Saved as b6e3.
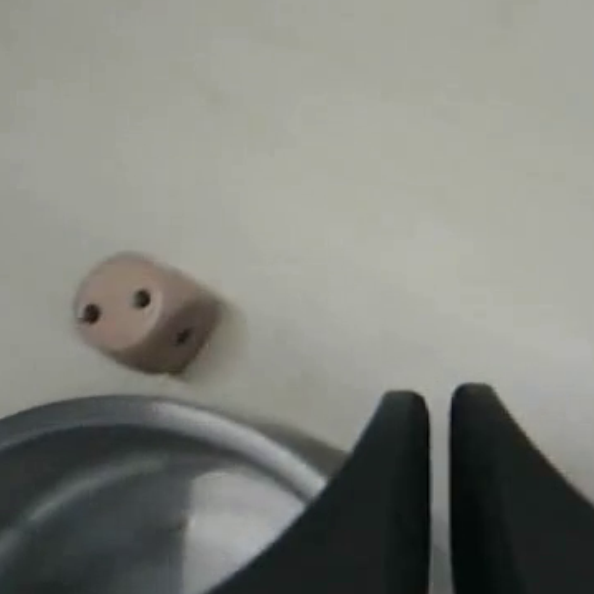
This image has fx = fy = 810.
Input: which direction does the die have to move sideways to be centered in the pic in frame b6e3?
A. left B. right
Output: B.
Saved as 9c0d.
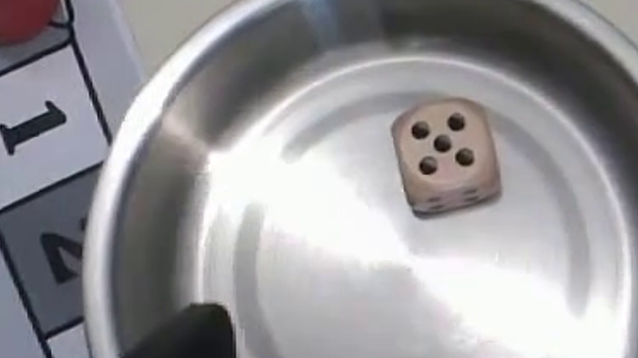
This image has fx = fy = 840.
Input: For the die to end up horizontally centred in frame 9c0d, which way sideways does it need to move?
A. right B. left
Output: B.
